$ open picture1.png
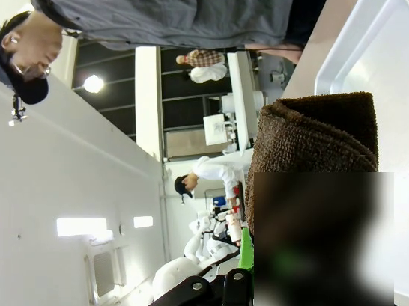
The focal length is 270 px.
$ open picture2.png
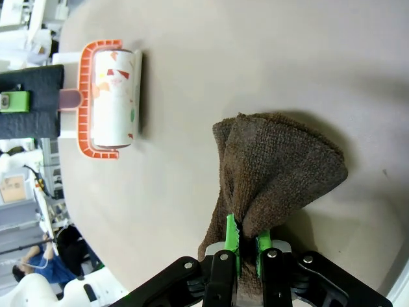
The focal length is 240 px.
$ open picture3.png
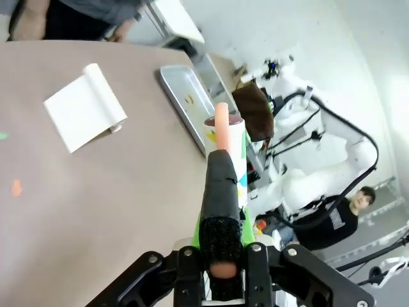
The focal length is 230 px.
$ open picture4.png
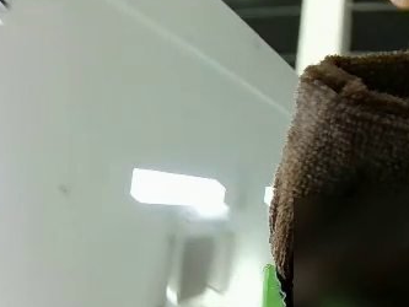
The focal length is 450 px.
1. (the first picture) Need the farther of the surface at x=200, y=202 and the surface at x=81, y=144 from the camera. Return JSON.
{"result": "surface at x=200, y=202"}
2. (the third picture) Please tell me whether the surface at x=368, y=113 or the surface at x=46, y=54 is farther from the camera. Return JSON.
{"result": "surface at x=368, y=113"}
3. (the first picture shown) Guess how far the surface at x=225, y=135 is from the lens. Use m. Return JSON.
{"result_m": 5.41}
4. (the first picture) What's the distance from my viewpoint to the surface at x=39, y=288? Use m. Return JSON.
{"result_m": 1.64}
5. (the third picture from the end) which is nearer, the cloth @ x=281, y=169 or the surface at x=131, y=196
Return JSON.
{"result": "cloth @ x=281, y=169"}
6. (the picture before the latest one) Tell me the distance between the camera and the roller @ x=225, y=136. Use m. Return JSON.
{"result_m": 0.17}
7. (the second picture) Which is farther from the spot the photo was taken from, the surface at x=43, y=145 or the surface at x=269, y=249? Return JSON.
{"result": "surface at x=43, y=145"}
